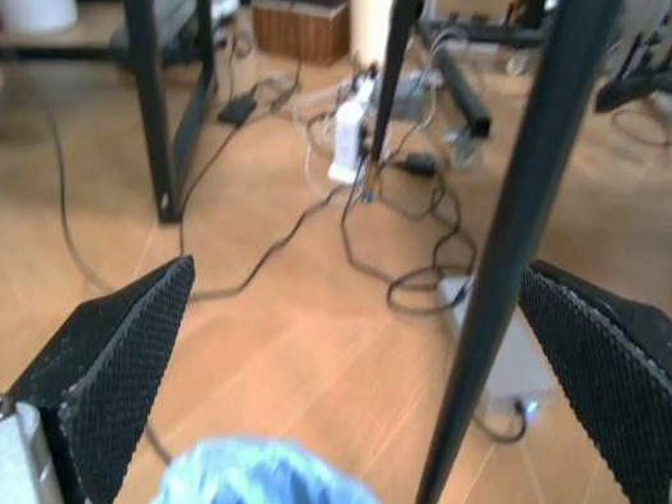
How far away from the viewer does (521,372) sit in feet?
2.581

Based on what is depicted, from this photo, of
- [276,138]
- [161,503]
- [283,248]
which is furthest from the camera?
[276,138]

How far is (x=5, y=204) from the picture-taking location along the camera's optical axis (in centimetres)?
111.3

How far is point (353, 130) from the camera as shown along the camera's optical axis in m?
1.194

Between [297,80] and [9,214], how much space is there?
3.604 ft

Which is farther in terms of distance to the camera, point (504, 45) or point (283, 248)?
point (504, 45)

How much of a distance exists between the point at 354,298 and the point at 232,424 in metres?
0.353

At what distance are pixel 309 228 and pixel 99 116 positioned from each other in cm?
92.5

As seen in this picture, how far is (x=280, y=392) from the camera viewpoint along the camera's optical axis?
77.7cm

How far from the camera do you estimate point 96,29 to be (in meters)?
2.104

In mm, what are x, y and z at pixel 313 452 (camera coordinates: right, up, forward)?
(-37, -261, 706)

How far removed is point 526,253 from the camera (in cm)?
38.5

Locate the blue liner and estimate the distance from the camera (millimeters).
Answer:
(262, 499), 413 millimeters

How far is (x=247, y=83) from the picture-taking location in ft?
5.639

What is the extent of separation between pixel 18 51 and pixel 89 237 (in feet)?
3.271

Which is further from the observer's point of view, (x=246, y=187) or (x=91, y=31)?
(x=91, y=31)

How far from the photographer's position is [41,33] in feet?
6.553

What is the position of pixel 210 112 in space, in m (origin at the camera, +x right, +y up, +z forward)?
(-0.464, 0.387, 1.534)
